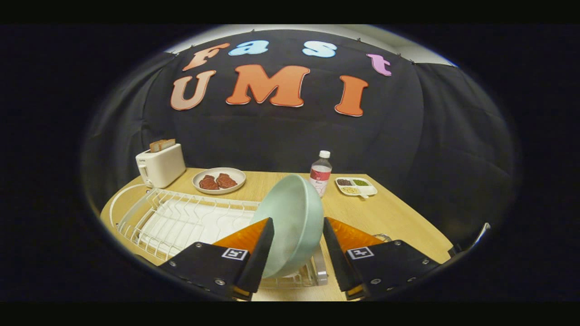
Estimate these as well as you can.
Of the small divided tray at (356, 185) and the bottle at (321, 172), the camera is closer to the bottle.
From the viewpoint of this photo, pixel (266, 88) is 21.6 inches away.
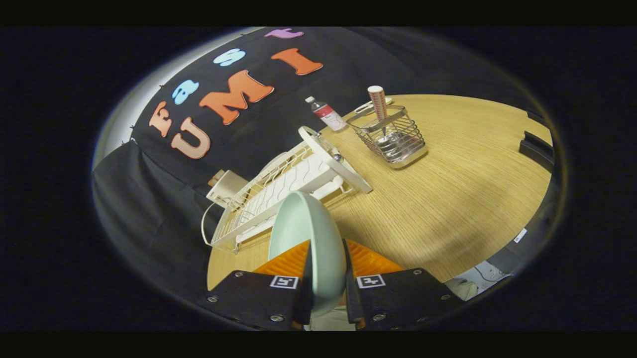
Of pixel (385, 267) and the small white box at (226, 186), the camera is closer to pixel (385, 267).
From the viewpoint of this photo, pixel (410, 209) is 7.6 inches away.
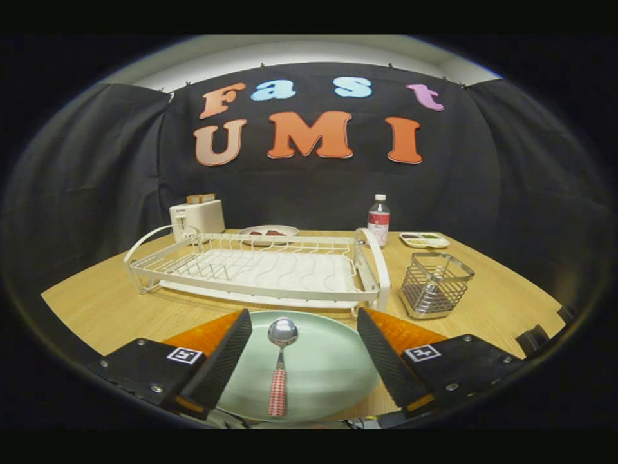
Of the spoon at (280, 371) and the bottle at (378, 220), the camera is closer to the spoon.
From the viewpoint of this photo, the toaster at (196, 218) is 23.9 inches away.
